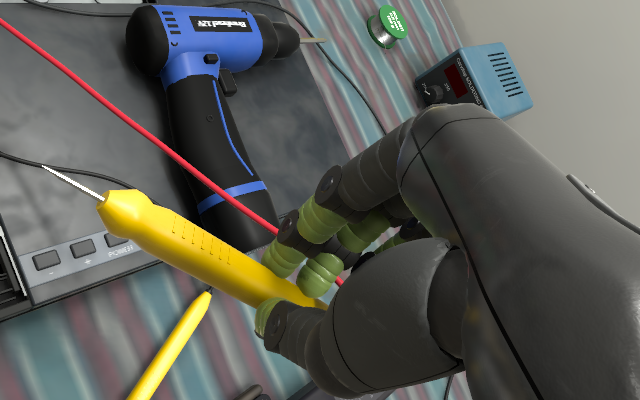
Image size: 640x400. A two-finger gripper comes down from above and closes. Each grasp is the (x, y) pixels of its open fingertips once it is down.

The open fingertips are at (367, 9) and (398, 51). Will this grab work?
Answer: Yes

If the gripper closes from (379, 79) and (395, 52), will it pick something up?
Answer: No

